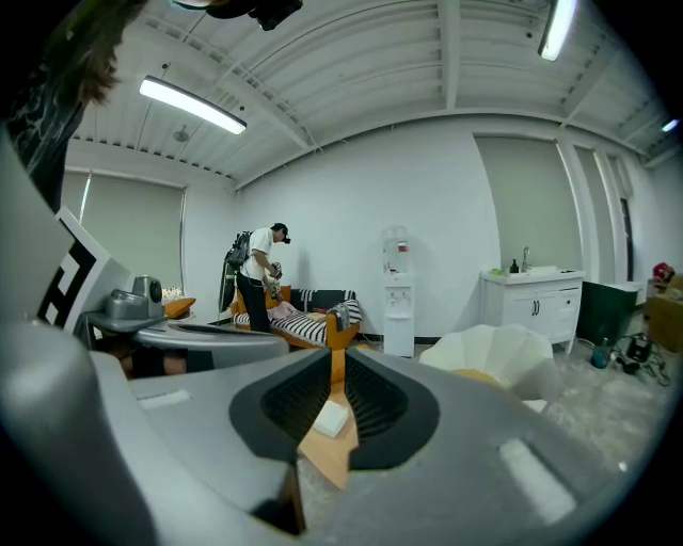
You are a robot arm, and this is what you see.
the surface at (273, 207) camera range (feet): 8.0
the surface at (199, 287) z-depth (feet): 7.3
distance between the surface at (327, 271) and the surface at (307, 171) (feet): 4.9
distance between the surface at (369, 220) and the surface at (199, 287) (feet): 9.4
the surface at (454, 142) distance to camera (feet): 4.3
the surface at (369, 220) depth (feet): 5.9
extra depth of the surface at (307, 171) over the surface at (286, 311) (feet): 0.9
camera range to the surface at (327, 271) (feet): 6.8
